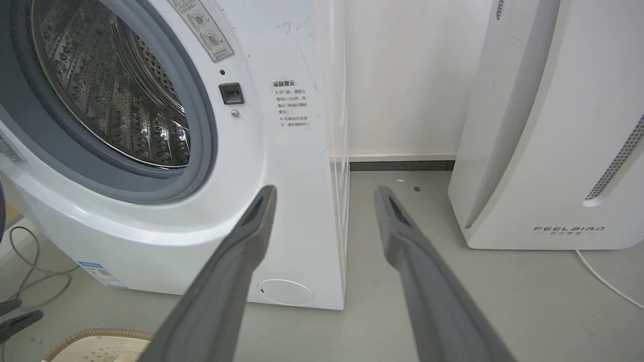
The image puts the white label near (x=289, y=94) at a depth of 23.3 cm.
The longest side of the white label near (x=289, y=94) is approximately 4.7 cm.
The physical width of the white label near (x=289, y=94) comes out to 3.2 cm.
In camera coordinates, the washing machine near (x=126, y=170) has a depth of 44.5 cm.
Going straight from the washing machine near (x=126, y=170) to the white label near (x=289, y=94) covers 39.6 cm.
